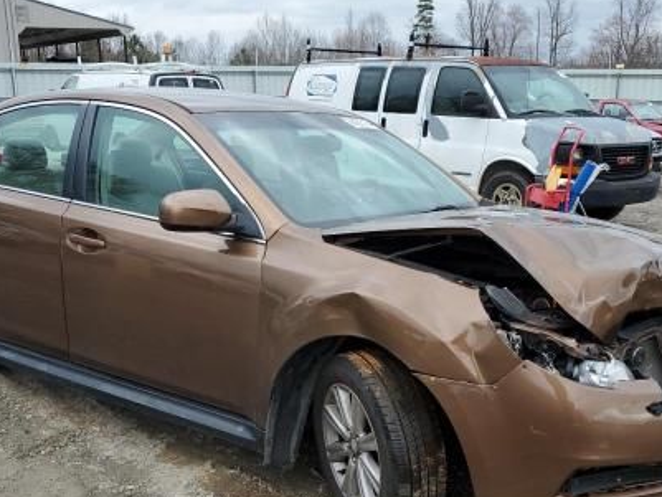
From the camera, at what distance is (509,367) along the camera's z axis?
293 centimetres

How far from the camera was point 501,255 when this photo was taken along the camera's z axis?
3688mm

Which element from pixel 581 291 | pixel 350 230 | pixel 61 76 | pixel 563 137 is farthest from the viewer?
pixel 61 76

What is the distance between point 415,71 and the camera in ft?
36.4

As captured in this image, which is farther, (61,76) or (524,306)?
(61,76)

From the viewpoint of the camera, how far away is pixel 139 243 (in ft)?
13.1

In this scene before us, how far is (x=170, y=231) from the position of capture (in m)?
3.85

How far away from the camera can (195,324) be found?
149 inches

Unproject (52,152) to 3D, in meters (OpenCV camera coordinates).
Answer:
(-1.42, -0.48, 4.60)

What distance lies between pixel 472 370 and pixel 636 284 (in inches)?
26.8

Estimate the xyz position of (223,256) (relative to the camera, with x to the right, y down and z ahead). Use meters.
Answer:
(-0.44, 0.04, 3.71)

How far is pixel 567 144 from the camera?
32.6 feet

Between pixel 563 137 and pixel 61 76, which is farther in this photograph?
pixel 61 76

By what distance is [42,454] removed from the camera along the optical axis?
4.29m

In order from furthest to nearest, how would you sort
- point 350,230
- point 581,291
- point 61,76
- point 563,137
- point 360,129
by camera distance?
point 61,76, point 563,137, point 360,129, point 350,230, point 581,291

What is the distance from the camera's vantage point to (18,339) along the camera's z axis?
4.70 m

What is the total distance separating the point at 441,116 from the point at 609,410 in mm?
8224

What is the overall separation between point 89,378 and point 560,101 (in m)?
8.03

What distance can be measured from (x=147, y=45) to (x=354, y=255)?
6738cm

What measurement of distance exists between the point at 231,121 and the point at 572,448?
2.18 meters

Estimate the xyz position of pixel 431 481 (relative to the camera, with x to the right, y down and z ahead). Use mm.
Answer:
(362, 837, 3177)

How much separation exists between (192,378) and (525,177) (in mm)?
6972

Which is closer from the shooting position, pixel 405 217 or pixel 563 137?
pixel 405 217
